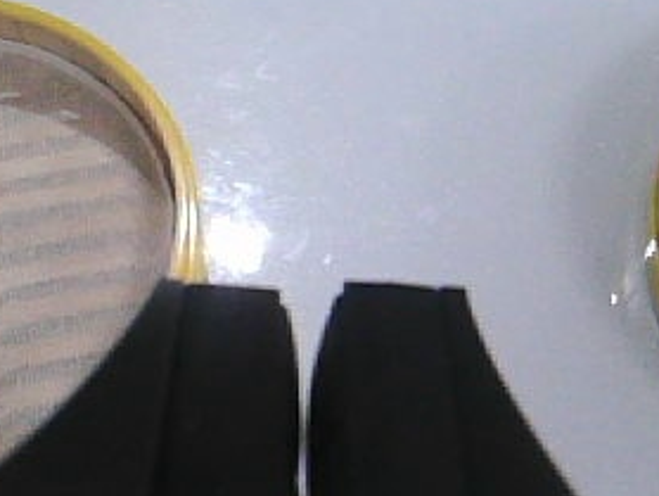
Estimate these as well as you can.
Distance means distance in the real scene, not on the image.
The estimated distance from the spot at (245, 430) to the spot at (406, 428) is 0.013 meters.
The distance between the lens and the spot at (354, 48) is 0.522 meters.
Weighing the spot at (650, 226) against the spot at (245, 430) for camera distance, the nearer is the spot at (245, 430).
